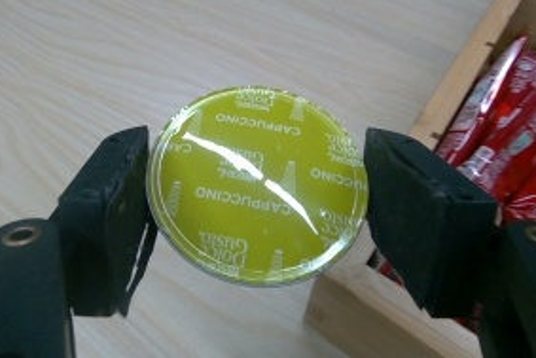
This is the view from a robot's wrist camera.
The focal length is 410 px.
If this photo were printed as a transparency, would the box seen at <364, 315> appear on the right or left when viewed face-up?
right
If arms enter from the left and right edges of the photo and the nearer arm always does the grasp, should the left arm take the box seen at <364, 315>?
no
